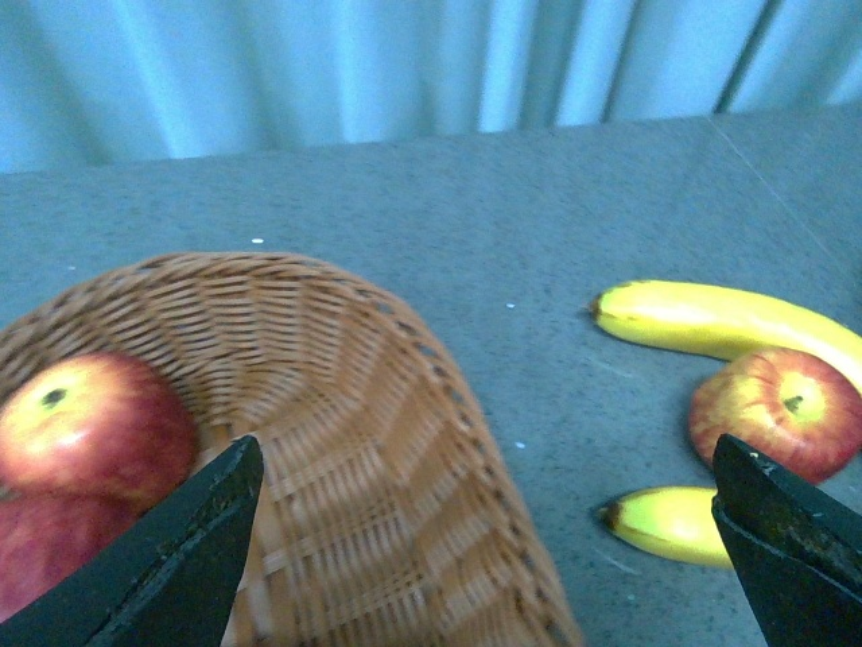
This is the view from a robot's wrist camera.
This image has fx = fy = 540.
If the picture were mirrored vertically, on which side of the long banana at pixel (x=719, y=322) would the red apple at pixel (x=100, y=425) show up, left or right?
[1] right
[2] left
2

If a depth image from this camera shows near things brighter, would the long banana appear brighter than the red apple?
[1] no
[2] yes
1

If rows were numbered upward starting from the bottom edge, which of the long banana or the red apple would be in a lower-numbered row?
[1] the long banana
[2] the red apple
2

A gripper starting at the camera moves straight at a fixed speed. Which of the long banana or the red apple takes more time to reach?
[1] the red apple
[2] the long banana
2

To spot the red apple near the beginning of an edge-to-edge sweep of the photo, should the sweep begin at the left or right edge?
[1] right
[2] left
2

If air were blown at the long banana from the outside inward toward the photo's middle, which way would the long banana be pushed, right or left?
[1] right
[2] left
2

